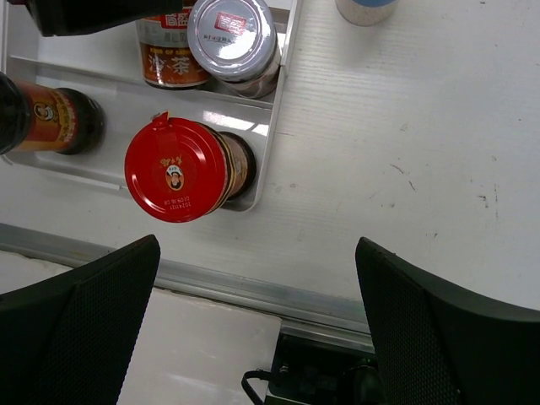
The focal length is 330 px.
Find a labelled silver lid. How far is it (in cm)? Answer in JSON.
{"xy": [231, 33], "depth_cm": 22.4}
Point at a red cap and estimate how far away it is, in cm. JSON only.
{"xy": [175, 169], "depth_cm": 19.9}
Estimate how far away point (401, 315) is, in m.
0.098
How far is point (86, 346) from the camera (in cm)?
9.2
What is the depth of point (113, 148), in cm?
34.8
